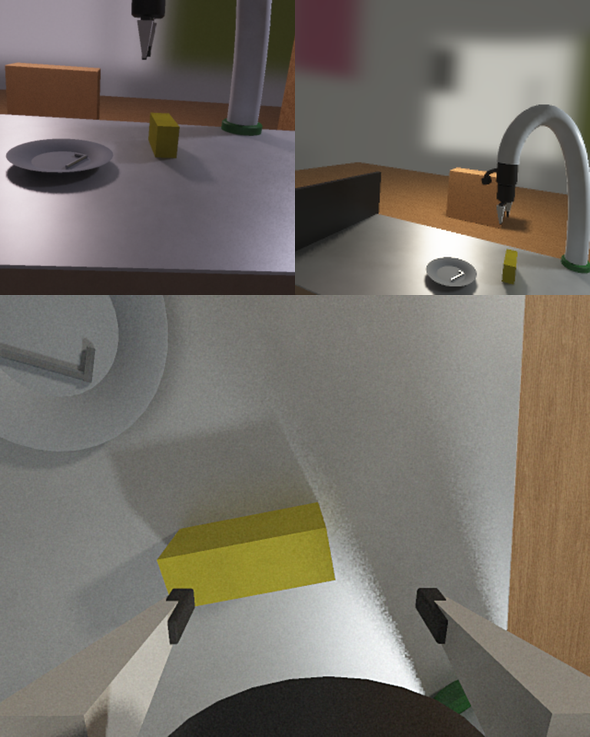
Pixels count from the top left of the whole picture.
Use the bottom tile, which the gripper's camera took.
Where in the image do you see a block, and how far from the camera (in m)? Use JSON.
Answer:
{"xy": [249, 555], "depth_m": 0.224}

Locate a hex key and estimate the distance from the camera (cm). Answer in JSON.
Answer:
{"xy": [55, 367], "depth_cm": 22.8}

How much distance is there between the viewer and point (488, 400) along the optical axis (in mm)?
251

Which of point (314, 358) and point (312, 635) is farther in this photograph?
point (312, 635)

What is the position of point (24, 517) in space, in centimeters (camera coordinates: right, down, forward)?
(-19.4, 0.1, 26.6)

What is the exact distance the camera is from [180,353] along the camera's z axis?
235 millimetres

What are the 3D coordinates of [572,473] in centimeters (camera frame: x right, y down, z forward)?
(69.1, -10.7, 92.6)

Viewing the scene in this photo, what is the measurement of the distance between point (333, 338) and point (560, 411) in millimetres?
889

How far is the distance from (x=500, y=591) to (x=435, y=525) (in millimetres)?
82

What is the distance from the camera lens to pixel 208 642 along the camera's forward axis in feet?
1.001

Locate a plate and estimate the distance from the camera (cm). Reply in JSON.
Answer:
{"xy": [65, 341], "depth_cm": 22.8}

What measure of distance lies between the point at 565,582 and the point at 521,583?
0.398 ft

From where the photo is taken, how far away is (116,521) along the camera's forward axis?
270mm

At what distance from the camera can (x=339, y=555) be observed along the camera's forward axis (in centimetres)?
28.4

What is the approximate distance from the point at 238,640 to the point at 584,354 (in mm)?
993

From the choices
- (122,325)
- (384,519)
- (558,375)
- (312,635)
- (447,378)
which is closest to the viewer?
(122,325)

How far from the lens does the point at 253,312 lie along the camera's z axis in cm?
22.9

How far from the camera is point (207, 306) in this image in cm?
22.8

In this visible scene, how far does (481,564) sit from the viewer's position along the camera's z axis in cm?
29.0

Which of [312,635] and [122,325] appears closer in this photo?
[122,325]
